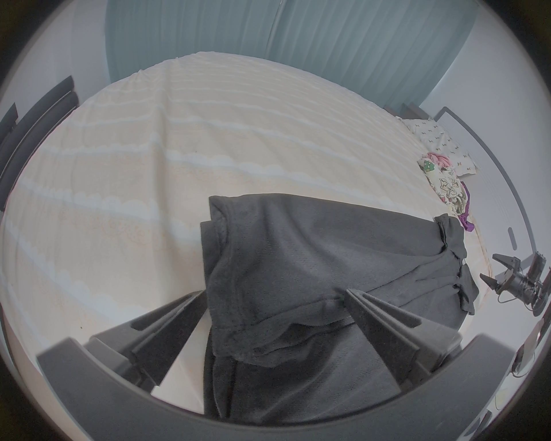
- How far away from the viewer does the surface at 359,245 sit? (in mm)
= 126
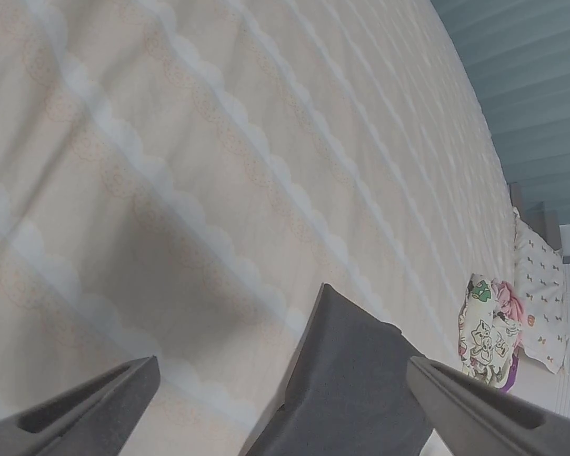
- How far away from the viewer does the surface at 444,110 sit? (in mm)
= 527
